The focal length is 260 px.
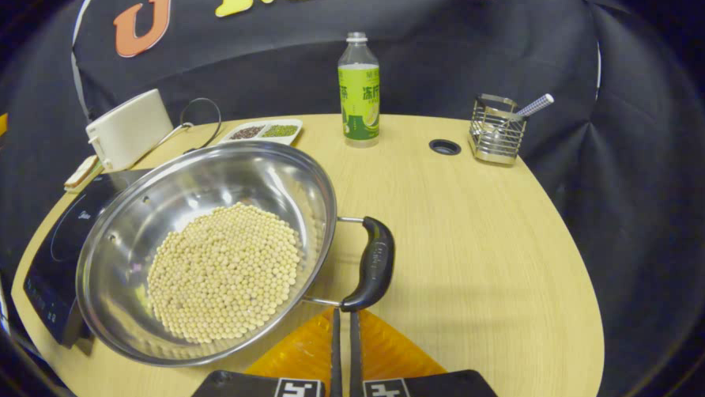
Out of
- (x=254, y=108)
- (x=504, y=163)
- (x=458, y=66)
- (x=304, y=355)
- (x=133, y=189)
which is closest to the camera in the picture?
(x=304, y=355)

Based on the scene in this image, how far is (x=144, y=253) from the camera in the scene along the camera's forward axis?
21.9 cm

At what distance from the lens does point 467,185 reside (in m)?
0.328

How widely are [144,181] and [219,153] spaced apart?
11.3 centimetres

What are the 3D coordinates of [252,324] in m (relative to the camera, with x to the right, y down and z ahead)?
(-0.081, 0.115, 0.171)

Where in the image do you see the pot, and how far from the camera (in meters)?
(206, 247), 0.236 meters

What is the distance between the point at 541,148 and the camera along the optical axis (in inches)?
24.74

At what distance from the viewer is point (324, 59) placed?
0.557m

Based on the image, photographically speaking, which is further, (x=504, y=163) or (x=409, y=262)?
(x=504, y=163)

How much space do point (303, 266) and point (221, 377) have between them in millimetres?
159

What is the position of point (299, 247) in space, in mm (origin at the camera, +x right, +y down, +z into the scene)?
(-51, 53, 237)

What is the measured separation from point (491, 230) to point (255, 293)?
0.847 feet

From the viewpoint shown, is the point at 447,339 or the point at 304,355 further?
the point at 447,339

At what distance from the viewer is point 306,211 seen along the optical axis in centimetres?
25.2

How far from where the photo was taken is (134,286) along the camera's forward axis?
182 mm

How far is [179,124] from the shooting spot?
67.8 centimetres

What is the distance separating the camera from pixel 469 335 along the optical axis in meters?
0.164

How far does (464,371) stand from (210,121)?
858 millimetres
